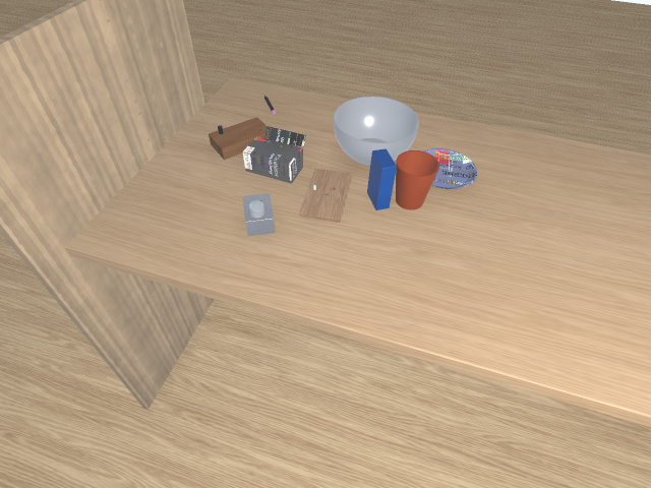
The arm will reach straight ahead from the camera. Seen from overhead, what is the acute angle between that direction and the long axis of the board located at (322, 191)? Approximately 10°
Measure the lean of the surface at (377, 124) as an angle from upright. Approximately 34°
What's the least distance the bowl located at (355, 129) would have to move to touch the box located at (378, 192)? Approximately 41 millimeters
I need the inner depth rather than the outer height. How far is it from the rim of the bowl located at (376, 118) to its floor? Approximately 84 millimeters
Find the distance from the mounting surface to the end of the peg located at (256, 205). Approximately 20 millimeters
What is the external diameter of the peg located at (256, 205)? Approximately 25 millimeters
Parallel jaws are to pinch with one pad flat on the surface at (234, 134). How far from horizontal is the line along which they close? Approximately 90°
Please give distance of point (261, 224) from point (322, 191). Approximately 157 millimeters
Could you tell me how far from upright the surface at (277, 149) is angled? Approximately 90°
